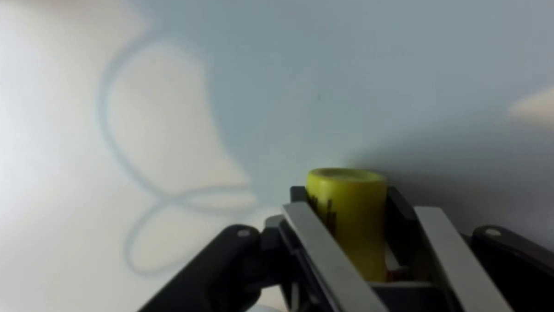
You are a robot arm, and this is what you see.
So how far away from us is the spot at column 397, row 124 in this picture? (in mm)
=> 173 mm
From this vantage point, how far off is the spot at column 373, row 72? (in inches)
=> 6.7 in
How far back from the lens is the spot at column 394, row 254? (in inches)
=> 6.0 in
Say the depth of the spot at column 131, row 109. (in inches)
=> 8.2 in
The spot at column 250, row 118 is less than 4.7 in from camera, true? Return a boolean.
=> False
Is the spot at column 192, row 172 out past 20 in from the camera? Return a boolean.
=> False
